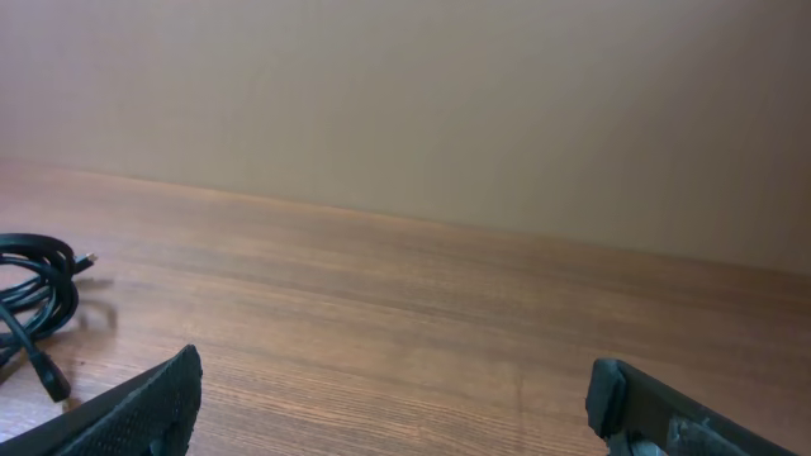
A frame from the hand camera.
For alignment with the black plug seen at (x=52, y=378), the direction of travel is left.
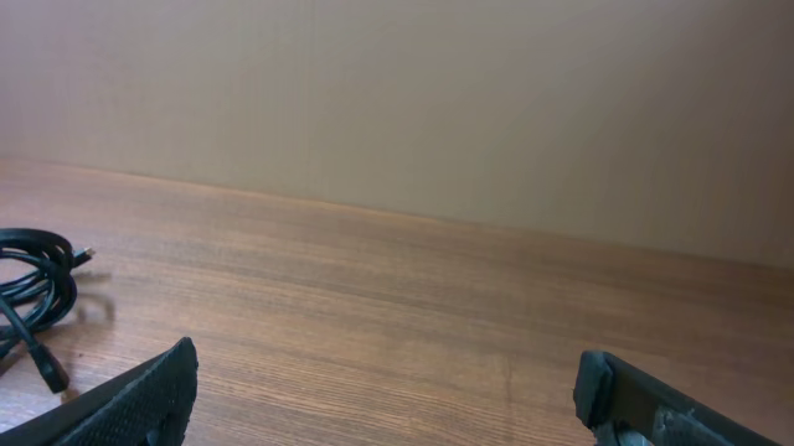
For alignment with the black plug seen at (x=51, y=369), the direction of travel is left.
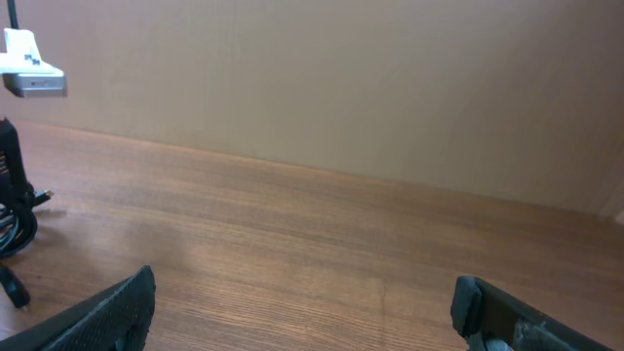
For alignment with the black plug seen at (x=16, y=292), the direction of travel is left.
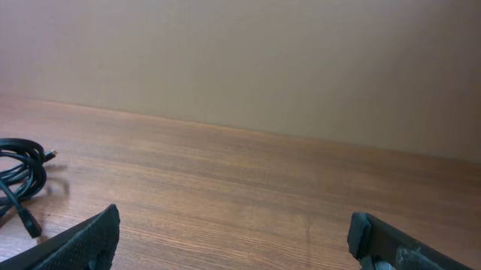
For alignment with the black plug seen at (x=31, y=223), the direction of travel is left.
